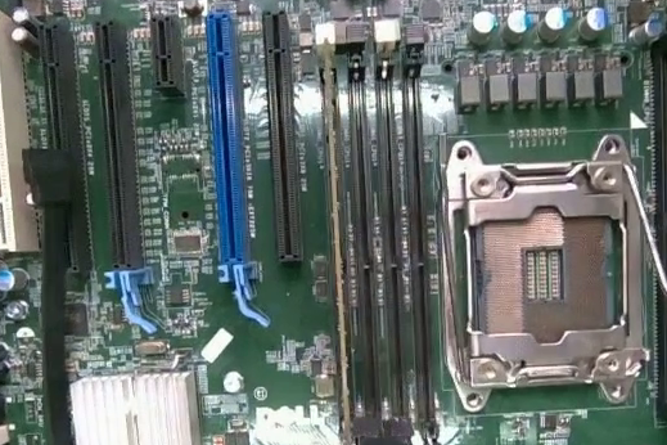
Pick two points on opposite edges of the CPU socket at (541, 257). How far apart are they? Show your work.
Actual span ≈ 8.3 cm
Edges: (537, 163), (548, 384)
Apparent span = sqrt((548 - 537)^2 + (384 - 163)^2) = 221 px
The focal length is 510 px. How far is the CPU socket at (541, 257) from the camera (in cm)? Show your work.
Depth = focal length * actual span / apparent span = 510 * 8.3 / 221 = 19.2 cm
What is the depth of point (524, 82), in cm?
18.4
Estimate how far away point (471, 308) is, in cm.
19.1
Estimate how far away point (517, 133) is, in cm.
19.0
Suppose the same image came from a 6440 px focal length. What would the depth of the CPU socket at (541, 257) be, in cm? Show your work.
Depth = focal length * actual span / apparent span = 6440 * 8.3 / 221 = 241.9 cm
